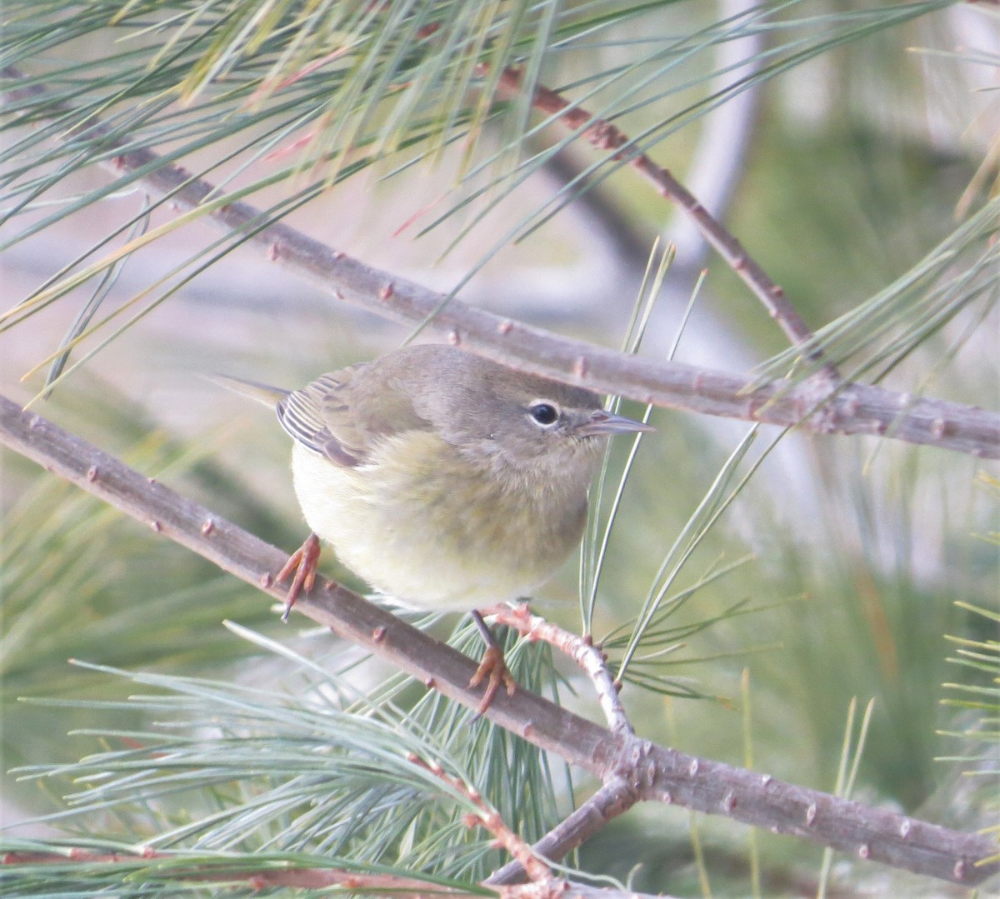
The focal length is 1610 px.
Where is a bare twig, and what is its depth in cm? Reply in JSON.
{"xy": [680, 197], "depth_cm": 28.0}
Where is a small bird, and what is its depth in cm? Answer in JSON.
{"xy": [442, 479], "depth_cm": 35.7}
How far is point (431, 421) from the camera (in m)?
0.38
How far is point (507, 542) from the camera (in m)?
0.34
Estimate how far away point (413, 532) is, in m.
0.35
